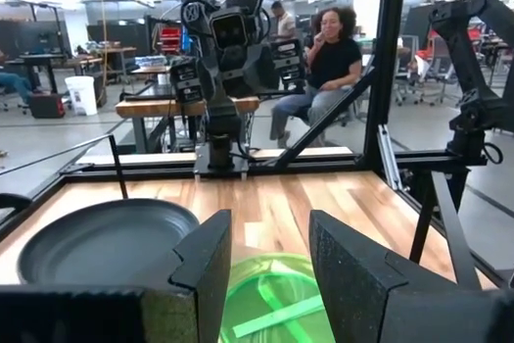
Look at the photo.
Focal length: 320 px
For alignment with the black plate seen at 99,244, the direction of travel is left.
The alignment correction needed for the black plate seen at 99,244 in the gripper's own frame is 21.1 centimetres left and 18.7 centimetres down.
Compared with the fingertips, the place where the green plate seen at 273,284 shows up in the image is lower.
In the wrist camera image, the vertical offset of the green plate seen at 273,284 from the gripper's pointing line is 19.0 centimetres down.
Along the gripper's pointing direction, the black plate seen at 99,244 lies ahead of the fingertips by 27.1 centimetres.
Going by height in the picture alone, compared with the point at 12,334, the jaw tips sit higher.
